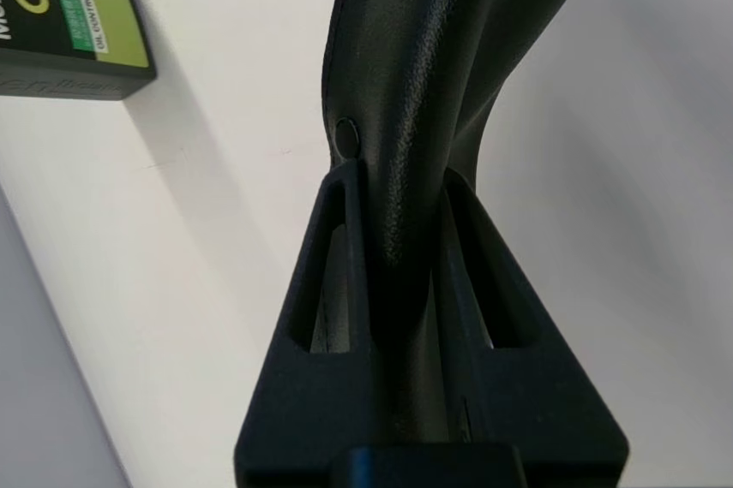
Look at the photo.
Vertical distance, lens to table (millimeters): 230
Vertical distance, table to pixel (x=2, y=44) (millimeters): 93
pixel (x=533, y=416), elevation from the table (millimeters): 167
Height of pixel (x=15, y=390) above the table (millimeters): 50
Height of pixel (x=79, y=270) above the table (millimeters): 0
